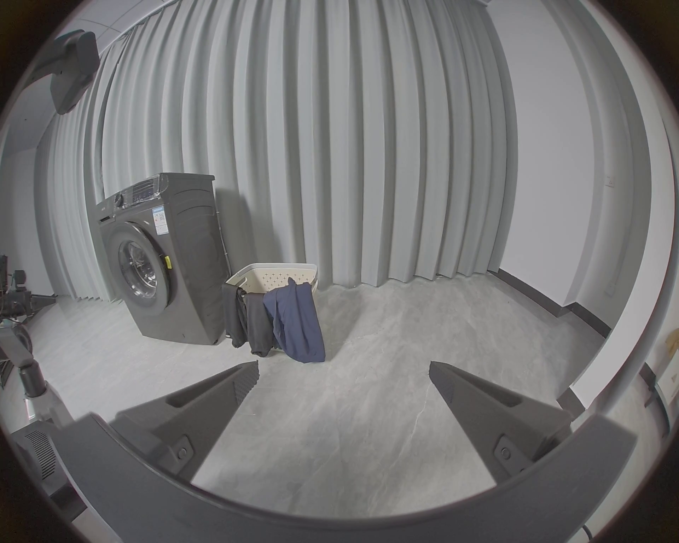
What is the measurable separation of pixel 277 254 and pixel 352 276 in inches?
21.28

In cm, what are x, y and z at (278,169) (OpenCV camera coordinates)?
(-35.8, -59.7, 96.6)

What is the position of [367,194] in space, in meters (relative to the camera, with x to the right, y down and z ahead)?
(0.176, -0.482, 1.111)

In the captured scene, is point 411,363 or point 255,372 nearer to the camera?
point 255,372

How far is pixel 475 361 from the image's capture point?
2.209 feet

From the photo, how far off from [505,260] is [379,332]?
141.8 centimetres

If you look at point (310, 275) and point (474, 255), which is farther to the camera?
point (474, 255)

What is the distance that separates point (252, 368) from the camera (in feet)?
0.321

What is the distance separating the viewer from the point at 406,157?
1018 mm

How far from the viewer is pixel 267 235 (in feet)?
3.767

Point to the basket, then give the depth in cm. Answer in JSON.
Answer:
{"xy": [272, 276], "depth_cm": 91.3}

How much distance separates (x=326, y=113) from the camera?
89.0cm

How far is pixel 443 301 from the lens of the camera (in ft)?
3.766

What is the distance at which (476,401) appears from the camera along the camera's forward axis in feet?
0.192

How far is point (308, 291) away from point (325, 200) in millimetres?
671

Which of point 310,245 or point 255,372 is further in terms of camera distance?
point 310,245

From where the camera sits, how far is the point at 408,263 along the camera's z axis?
128.4 cm

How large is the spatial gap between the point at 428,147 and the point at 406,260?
0.802 metres
